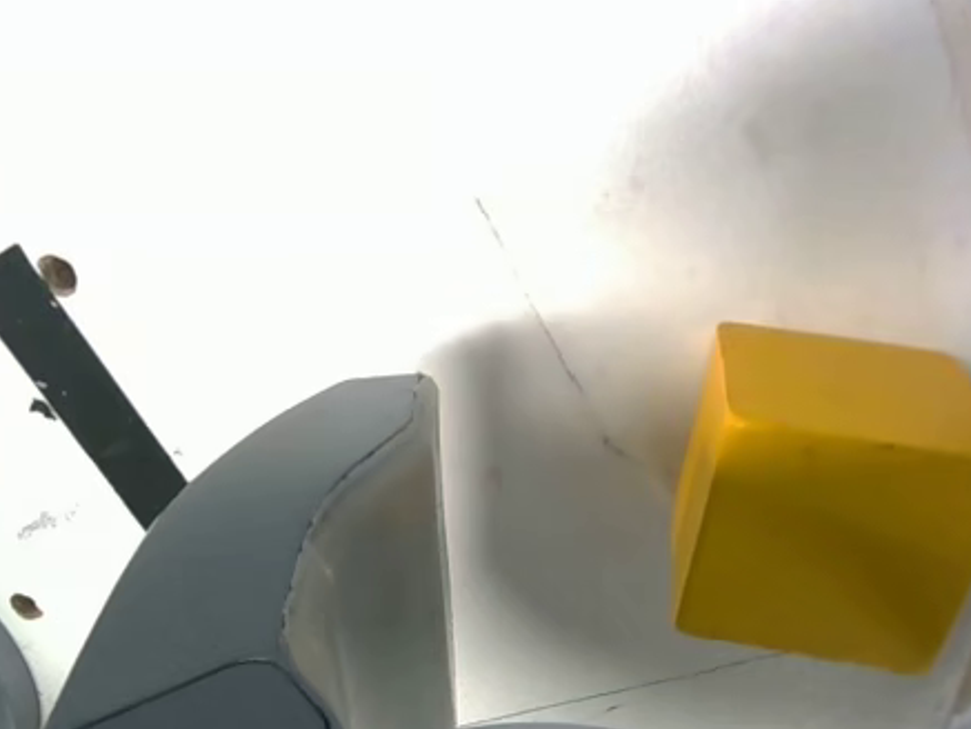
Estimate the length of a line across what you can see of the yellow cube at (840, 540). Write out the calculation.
True size ≈ 5.5 cm
Edges: (819, 660), (875, 342)
Size in pixels = √((875 − 819)² + (660 − 342)²) = 323 px
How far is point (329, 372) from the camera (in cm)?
18.0
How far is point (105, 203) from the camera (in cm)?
17.3
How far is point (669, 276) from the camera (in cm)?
15.4
